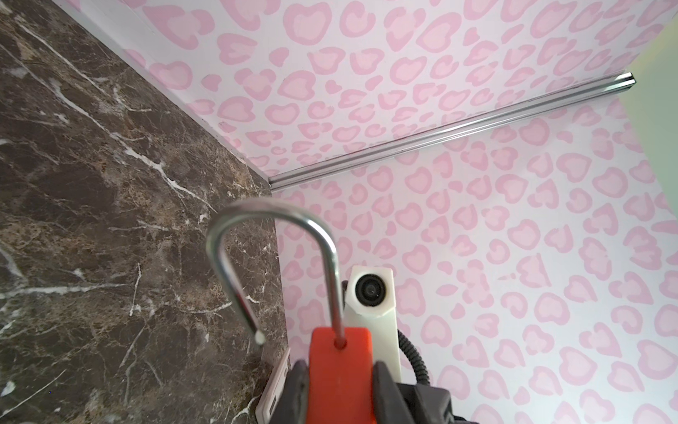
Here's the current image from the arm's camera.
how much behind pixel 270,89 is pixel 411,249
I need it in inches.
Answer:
8.4 in
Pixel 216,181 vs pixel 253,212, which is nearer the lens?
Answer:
pixel 253,212
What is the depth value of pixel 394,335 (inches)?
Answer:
7.8 in
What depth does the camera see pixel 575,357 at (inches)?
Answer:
24.3 in
